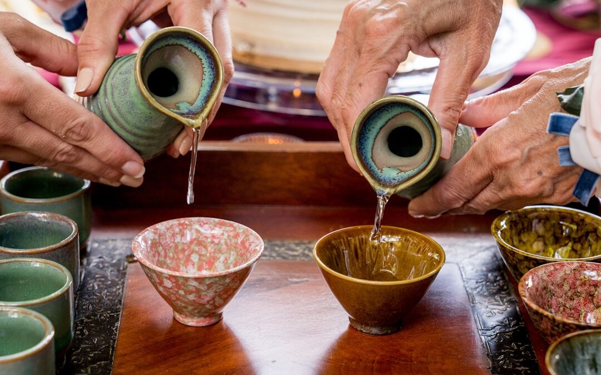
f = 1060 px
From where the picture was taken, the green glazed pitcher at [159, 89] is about 757 millimetres away.
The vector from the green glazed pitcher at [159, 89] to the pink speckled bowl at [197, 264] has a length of 129 millimetres.
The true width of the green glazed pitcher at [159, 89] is 67 millimetres.
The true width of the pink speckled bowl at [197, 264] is 79 millimetres.
